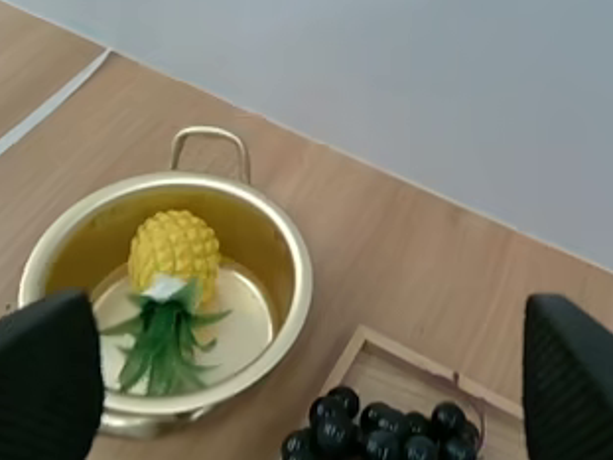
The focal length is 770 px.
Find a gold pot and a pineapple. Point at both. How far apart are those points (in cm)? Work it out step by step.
Gold pot: at (83, 249), depth ≈ 48.4 cm
Pineapple: at (176, 251), depth ≈ 47.7 cm
Difference in the image plane ≈ 6.1 cm
Depth difference = 48.4 - 47.7 = 0.7 cm
Straight-line distance = sqrt(difference in the image plane^2 + depth difference^2) = sqrt(6.1^2 + 0.7^2) = 6.1 cm
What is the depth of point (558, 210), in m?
0.573
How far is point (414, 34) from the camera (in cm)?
52.6
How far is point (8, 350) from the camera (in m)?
0.091
